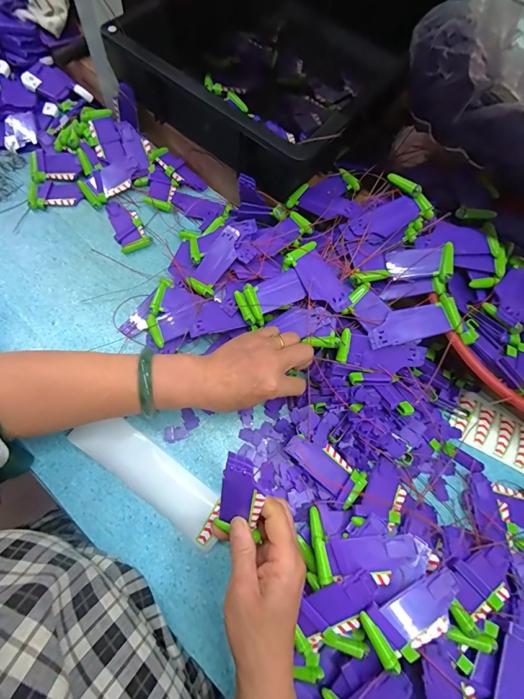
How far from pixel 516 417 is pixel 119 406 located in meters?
0.460

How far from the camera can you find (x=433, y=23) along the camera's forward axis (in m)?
0.417

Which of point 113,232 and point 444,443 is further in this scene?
point 113,232

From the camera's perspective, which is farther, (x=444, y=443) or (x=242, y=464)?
(x=444, y=443)

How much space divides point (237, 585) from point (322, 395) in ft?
0.672

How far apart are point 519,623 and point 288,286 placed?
1.231 ft

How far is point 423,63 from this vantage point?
1.411 feet

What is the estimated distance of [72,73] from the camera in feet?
1.729

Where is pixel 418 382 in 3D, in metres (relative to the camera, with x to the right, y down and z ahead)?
(0.173, 0.036, 0.404)

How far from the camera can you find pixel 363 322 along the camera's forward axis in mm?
404

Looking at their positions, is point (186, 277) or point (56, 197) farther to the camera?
point (56, 197)

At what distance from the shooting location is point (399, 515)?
0.364m

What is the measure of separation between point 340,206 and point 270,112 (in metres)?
0.211

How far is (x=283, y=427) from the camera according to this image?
16.14 inches

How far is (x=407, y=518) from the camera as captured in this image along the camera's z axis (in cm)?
36.7

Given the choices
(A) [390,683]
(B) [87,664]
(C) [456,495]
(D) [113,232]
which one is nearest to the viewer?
(B) [87,664]

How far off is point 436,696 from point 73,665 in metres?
0.287

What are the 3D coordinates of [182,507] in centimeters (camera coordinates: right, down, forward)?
(-8.5, 16.4, 36.8)

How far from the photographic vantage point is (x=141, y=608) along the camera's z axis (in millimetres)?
313

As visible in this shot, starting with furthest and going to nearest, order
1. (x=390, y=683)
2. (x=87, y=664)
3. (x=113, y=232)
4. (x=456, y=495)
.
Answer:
(x=113, y=232) → (x=456, y=495) → (x=390, y=683) → (x=87, y=664)

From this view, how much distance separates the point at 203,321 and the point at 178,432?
0.131 m

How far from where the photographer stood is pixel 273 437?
1.336 feet

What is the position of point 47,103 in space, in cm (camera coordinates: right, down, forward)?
(-34.4, -39.4, 53.0)
